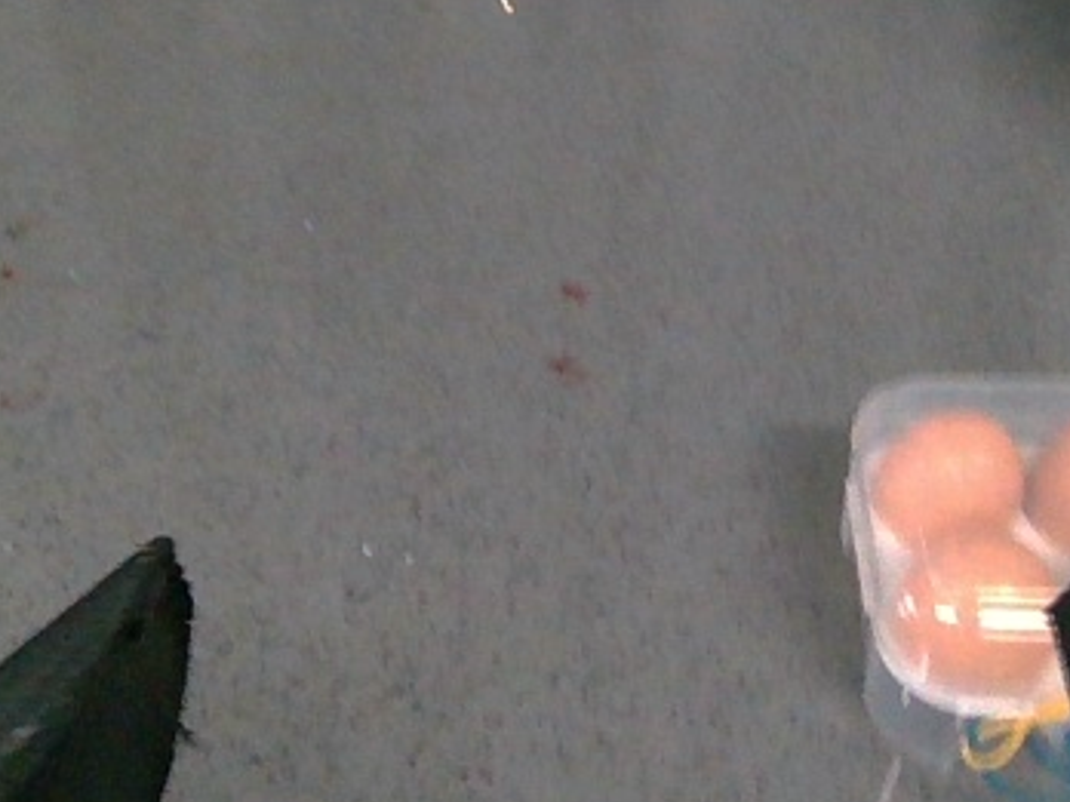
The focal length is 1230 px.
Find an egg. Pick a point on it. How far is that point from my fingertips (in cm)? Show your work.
Where the fingertips would meet: at (621, 587), depth ≈ 10.2 cm
Egg: at (951, 471), depth ≈ 35.0 cm
Ahead = object depth - fingertip depth = 35.0 - 10.2 = 24.8 cm
Right of the fingertips ≈ 11.6 cm
Down from the fingertips ≈ 1.9 cm
Distance = sqrt(ahead^2 + right^2 + down^2) = sqrt(24.8^2 + 11.6^2 + 1.9^2) = 27.4 cm
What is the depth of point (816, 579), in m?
0.391
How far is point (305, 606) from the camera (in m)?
0.394
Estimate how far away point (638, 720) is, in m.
0.356
